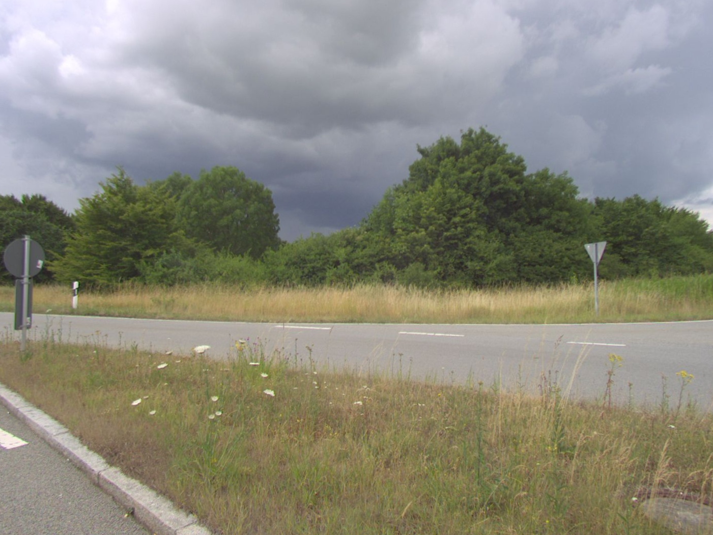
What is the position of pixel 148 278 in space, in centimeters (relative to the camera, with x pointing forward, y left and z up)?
(2452, 1017, -50)

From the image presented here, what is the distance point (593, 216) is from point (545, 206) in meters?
5.32

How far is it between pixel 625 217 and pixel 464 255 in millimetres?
14383

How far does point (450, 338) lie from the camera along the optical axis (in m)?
10.5

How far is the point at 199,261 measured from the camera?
27.0 metres

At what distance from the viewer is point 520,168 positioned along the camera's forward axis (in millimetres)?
30208

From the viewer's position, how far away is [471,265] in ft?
86.8

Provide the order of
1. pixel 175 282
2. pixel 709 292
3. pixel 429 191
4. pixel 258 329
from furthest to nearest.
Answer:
pixel 429 191 → pixel 175 282 → pixel 709 292 → pixel 258 329

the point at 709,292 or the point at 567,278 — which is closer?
the point at 709,292

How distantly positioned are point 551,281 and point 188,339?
22.4 metres

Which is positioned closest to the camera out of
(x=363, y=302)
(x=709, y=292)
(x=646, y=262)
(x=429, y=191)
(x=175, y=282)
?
(x=363, y=302)

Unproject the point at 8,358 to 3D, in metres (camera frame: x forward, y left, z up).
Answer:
(6.89, 4.81, -1.22)

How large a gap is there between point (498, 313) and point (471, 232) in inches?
448

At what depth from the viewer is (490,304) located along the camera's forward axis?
1800cm

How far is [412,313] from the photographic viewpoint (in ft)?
52.8

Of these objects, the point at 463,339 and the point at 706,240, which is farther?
the point at 706,240

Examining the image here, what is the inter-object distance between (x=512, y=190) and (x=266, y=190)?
50.7 ft

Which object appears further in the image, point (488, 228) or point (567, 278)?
point (488, 228)

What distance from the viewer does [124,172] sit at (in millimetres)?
26221

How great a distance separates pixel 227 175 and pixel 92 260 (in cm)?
1010

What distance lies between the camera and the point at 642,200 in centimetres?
3481

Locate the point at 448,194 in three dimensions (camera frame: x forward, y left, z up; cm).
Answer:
(2789, -502, 390)

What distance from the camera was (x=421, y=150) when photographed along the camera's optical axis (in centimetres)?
3397
